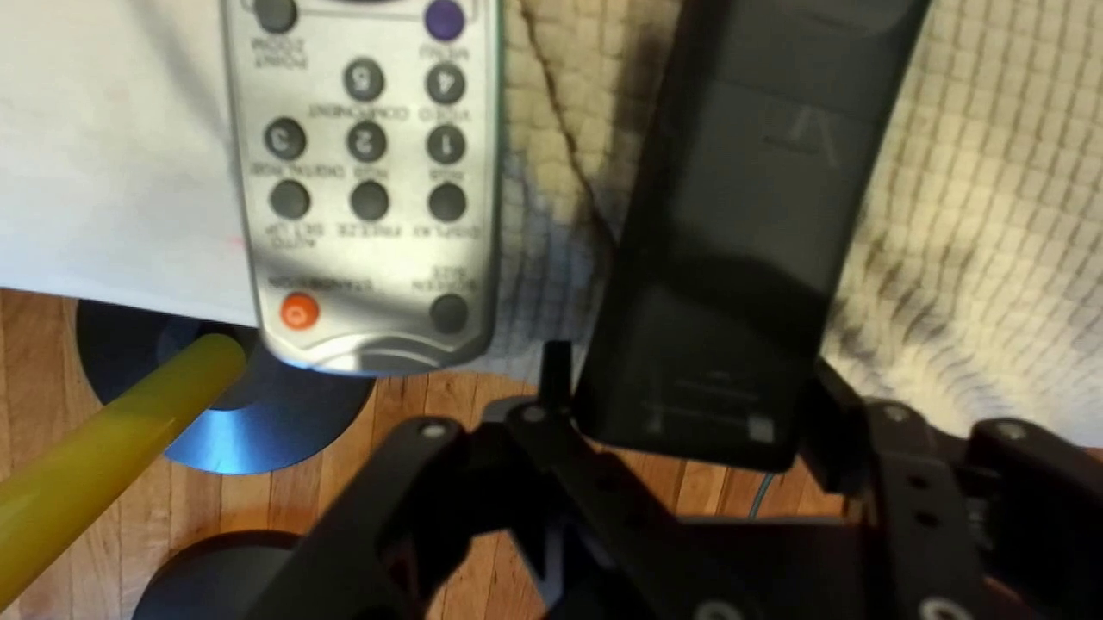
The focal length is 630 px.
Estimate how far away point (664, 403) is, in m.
0.14
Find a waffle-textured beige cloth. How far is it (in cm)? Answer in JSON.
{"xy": [967, 328], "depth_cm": 17.6}
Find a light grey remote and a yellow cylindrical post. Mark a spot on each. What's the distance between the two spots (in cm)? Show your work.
Light grey remote: pixel (365, 78), depth ≈ 11.5 cm
Yellow cylindrical post: pixel (63, 489), depth ≈ 44.6 cm
Difference in the image plane ≈ 35.5 cm
Depth difference = 44.6 - 11.5 = 33.1 cm
Distance = √(difference in the image plane² + depth difference²) = √(35.5² + 33.1²) = 48.5 cm
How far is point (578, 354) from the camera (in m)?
0.18
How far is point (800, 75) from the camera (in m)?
0.13
